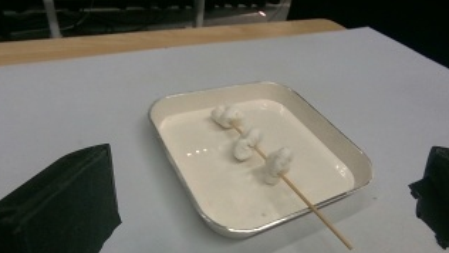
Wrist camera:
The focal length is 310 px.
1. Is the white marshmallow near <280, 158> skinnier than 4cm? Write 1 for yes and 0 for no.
1
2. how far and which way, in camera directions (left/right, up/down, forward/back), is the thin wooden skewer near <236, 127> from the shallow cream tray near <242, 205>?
0cm left, then 6cm up, then 5cm forward.
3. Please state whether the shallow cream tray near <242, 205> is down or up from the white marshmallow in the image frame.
Down.
